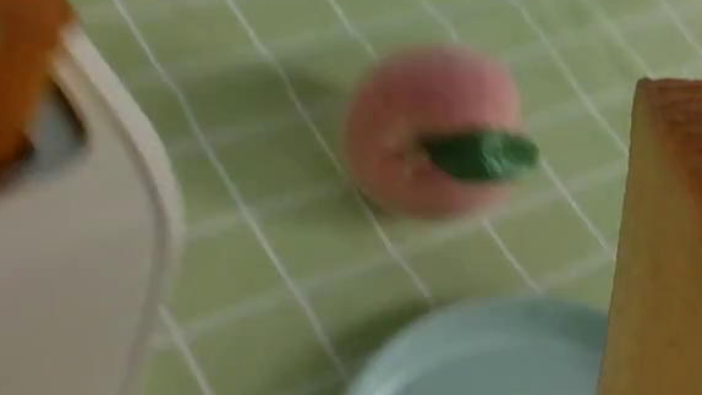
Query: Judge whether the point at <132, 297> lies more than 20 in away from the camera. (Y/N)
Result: N
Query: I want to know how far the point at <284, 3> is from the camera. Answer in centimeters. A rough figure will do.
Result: 55 cm.
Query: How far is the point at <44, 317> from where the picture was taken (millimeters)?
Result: 251 mm or so.
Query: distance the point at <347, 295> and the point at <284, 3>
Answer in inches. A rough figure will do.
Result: Just about 7 in.
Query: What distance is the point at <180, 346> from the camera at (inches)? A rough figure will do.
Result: Approximately 16 in.
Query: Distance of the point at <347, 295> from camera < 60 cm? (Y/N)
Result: Y
